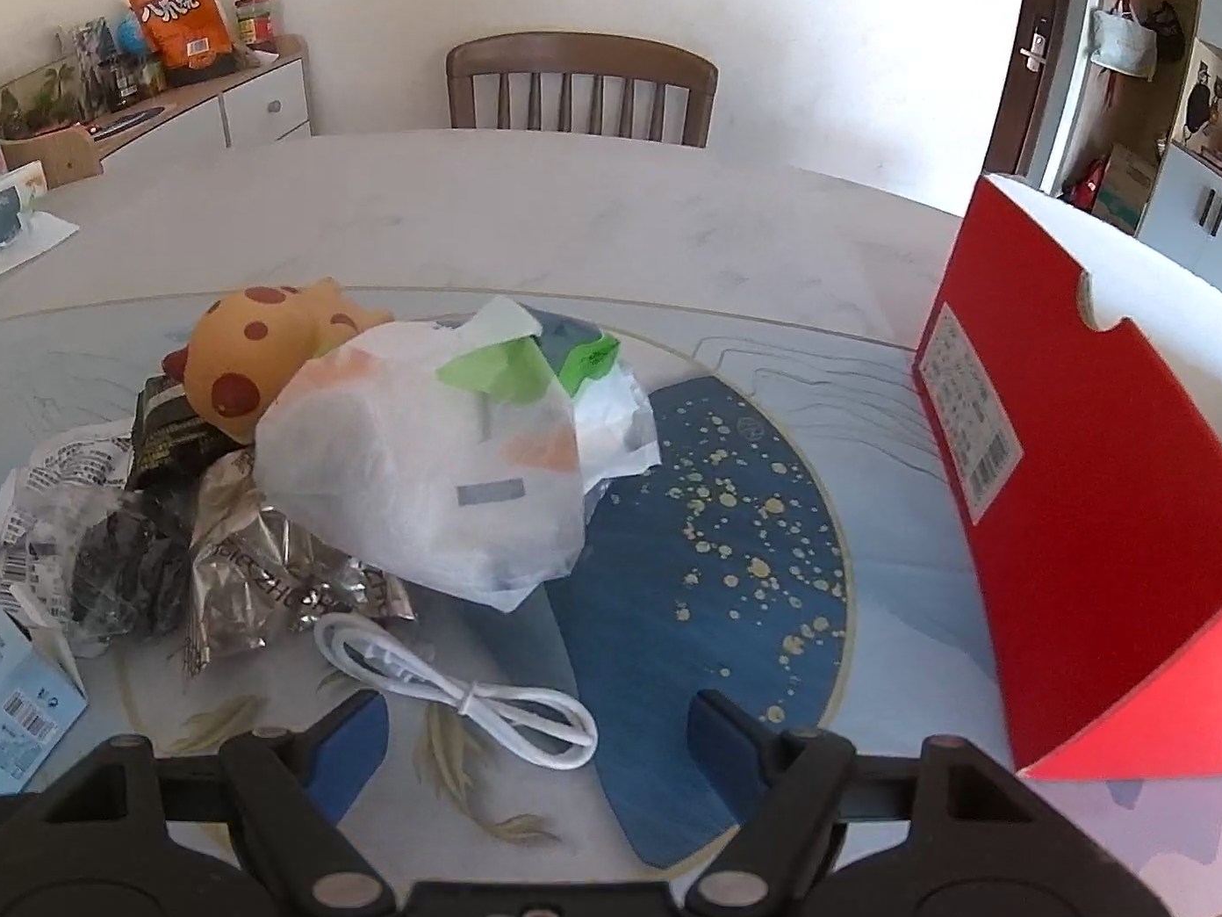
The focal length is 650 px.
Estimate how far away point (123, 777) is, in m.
0.072
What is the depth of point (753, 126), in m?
0.957
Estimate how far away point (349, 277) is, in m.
0.315
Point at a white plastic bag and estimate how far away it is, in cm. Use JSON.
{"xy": [427, 465], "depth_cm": 14.1}
